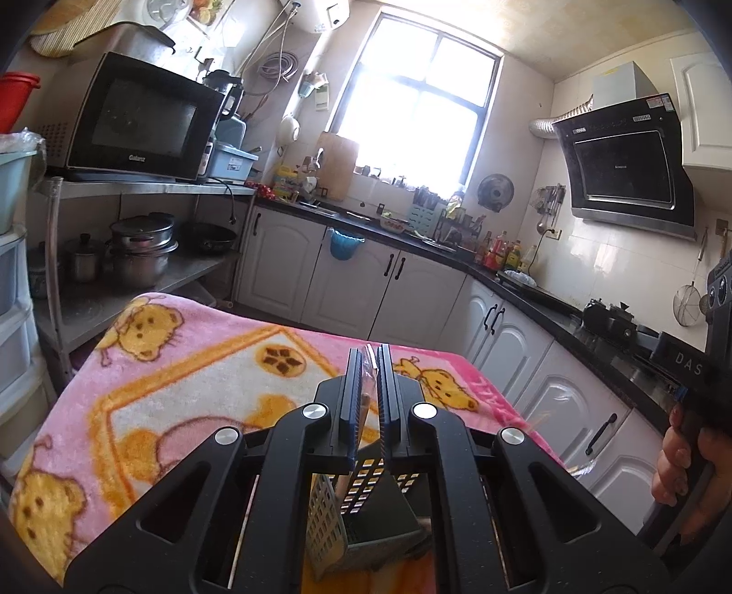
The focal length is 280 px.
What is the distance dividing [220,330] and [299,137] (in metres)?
1.777

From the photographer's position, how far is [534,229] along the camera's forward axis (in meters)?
1.783

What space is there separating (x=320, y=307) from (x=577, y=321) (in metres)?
1.349

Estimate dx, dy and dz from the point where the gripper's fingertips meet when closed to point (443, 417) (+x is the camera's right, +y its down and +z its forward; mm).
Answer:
(23, 2, -56)

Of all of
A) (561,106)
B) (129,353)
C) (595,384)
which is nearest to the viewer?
(129,353)

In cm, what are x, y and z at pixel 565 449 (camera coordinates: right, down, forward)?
(54.9, 43.3, 53.6)

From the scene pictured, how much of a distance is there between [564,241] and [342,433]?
6.264 feet

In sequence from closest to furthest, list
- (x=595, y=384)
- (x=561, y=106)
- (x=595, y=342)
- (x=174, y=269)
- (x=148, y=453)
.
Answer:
(x=148, y=453), (x=595, y=384), (x=595, y=342), (x=174, y=269), (x=561, y=106)

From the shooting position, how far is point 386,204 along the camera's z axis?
196.5 cm

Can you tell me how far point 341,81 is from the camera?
66.79 inches

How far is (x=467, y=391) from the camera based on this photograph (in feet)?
1.834

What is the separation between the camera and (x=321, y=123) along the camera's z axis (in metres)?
1.777

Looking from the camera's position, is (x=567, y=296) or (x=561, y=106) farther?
(x=561, y=106)

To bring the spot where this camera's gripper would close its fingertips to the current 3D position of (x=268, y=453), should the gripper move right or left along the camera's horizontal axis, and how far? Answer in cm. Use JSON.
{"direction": "left", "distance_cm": 2.4}

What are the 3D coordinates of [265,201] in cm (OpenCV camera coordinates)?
(-54.0, -48.4, 139.9)

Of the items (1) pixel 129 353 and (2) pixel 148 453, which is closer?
(2) pixel 148 453

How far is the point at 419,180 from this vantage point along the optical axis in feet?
6.550

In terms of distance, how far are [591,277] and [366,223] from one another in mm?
1397

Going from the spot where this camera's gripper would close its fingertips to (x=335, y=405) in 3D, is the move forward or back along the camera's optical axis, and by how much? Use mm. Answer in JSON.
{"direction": "back", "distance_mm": 45}

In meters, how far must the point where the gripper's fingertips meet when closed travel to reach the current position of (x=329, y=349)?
0.443

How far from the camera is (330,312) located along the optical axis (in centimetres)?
160.3

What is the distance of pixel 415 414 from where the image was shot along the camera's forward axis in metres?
0.076

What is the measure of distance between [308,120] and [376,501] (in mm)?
2153

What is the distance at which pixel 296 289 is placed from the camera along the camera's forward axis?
61.28 inches

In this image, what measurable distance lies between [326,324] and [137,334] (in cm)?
128.9

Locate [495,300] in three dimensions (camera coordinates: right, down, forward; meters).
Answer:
(0.592, 0.042, 1.190)

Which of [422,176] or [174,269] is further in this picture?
[422,176]
